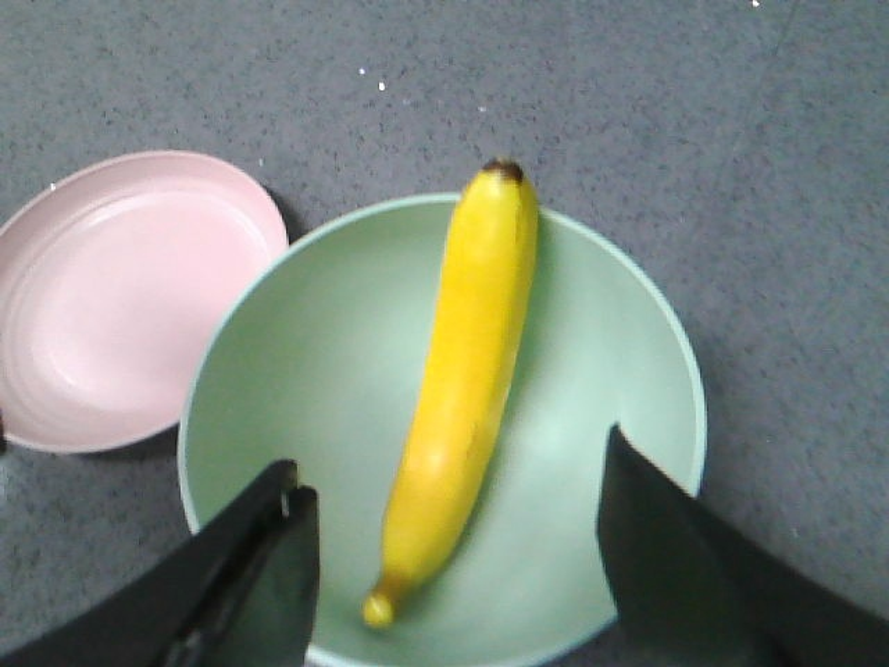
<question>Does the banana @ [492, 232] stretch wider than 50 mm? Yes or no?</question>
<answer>no</answer>
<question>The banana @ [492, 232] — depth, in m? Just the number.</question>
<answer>0.269</answer>
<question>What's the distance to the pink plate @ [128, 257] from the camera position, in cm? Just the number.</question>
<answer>42.8</answer>
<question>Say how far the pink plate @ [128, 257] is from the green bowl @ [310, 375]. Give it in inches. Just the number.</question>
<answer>7.0</answer>
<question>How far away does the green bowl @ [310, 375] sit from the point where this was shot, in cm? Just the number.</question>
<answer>32.8</answer>
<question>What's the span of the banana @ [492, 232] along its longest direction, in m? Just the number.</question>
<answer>0.172</answer>
